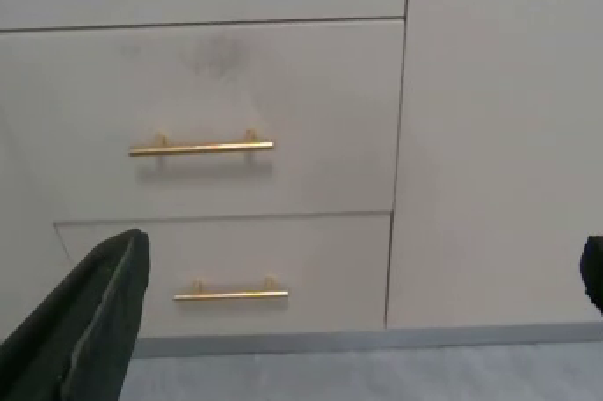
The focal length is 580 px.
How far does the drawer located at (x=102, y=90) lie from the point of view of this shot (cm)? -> Approximately 57.5 cm.
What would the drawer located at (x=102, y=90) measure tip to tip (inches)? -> Estimated 16.0 in.
